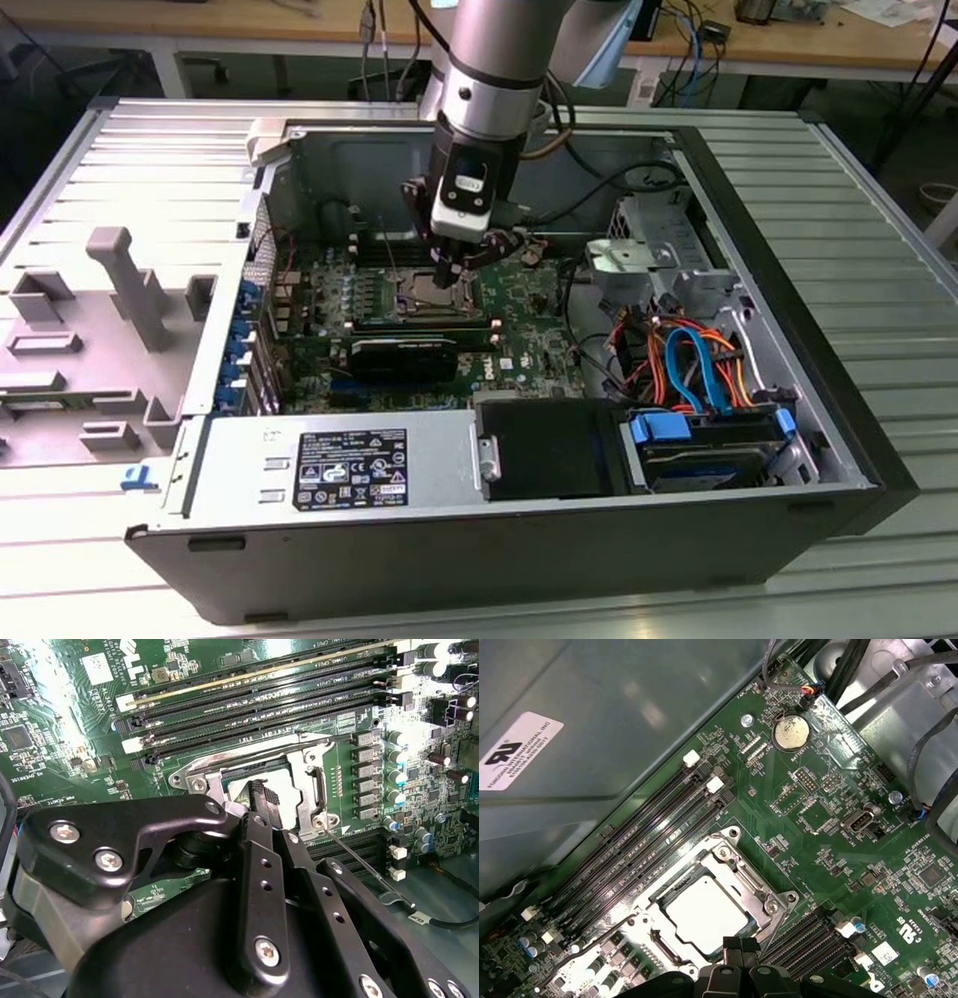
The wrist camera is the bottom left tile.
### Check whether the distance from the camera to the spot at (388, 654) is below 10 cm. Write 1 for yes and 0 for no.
0

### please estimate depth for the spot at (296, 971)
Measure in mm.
Close to 73 mm.

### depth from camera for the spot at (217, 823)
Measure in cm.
The camera is 11.5 cm from the spot at (217, 823).

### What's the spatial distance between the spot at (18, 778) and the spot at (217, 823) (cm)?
Best guess: 13.1 cm.

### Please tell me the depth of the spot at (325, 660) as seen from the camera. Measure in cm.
Somewhere near 16.7 cm.

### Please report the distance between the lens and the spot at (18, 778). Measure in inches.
It's about 6.7 in away.

